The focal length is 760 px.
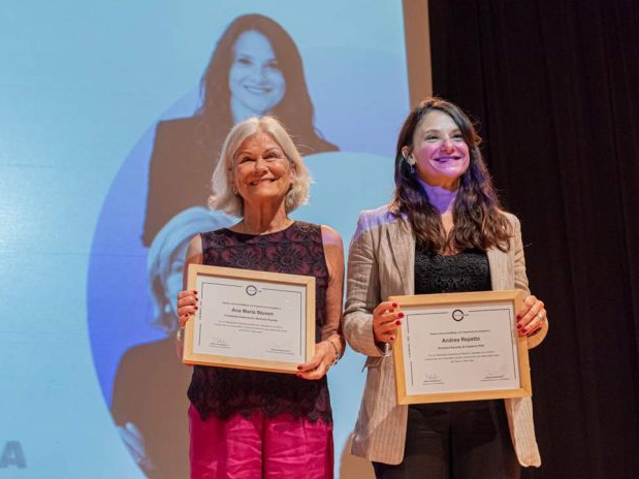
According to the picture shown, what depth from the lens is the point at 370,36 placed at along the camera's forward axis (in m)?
3.61

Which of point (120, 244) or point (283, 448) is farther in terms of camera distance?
point (120, 244)

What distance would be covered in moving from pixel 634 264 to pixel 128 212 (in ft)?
8.07

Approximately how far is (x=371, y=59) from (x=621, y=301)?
5.67 feet

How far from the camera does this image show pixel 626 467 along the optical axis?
145 inches

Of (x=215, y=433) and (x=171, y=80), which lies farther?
(x=171, y=80)

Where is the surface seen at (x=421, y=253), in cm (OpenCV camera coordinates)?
(28, 4, 209)

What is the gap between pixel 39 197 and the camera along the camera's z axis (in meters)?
3.22

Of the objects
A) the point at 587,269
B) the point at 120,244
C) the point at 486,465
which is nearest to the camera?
the point at 486,465

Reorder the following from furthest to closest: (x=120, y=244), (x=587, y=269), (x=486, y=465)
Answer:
(x=587, y=269), (x=120, y=244), (x=486, y=465)

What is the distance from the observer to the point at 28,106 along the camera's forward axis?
328 centimetres

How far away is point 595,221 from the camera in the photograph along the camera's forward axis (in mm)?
3872

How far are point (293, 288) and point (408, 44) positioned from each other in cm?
192

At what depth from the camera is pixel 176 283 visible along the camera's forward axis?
3.24 meters

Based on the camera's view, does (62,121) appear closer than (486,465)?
No

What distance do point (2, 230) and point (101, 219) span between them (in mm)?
407

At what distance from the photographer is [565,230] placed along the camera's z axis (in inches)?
151

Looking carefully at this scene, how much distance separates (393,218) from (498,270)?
12.8 inches

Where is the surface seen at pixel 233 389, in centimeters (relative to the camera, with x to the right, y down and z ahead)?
(-24, 42, 215)

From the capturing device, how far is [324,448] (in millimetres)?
2150

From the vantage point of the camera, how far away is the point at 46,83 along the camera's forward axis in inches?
130

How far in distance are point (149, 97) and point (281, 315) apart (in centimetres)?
162

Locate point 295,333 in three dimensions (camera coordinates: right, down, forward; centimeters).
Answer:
(-7, 26, 213)
